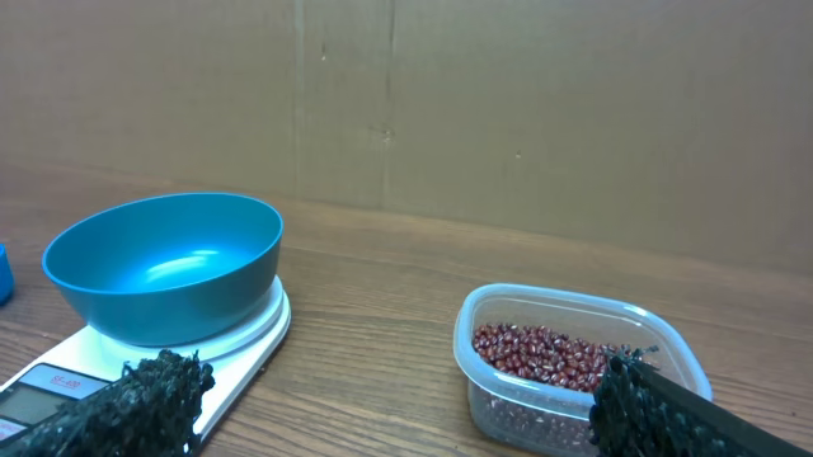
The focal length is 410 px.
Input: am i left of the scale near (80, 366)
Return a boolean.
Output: False
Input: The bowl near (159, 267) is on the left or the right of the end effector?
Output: Left
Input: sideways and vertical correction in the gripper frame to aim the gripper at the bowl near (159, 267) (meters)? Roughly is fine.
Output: Left 0.23 m, down 0.12 m
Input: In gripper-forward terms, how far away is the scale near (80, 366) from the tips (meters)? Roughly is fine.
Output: 0.16 m
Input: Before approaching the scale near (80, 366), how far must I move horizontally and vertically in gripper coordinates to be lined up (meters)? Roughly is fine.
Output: Left 0.24 m, down 0.15 m
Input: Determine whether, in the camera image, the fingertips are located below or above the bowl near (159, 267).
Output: Below
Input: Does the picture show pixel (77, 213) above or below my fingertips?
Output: Above
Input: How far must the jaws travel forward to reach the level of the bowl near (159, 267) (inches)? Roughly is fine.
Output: 10 in
